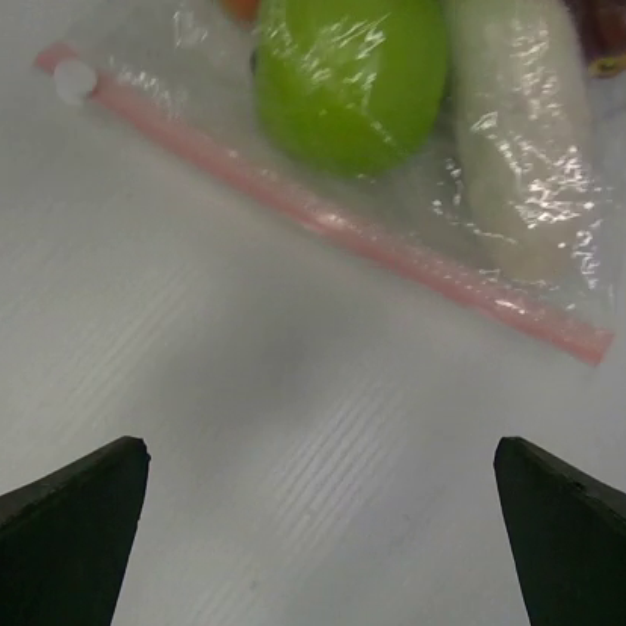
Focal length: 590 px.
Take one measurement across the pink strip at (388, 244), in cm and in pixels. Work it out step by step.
Physical size: about 27.3 cm
Edges: (93, 94), (603, 354)
Apparent size = sqrt((603 - 93)^2 + (354 - 94)^2) = 572 px
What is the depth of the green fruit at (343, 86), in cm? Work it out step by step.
Physical size: about 7.1 cm
Edges: (256, 86), (443, 86)
Apparent size = 443 - 256 = 187 px
Distance from the camera = focal length * physical size / apparent size = 590 * 7.1 / 187 = 22.4 cm
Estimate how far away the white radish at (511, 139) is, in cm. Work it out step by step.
Physical size: about 5.2 cm
Edges: (458, 148), (591, 128)
Apparent size = sqrt((591 - 458)^2 + (148 - 128)^2) = 134 px
Distance from the camera = focal length * physical size / apparent size = 590 * 5.2 / 134 = 22.9 cm
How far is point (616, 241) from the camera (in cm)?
30.7
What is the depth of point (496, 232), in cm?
23.7
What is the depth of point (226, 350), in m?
0.274
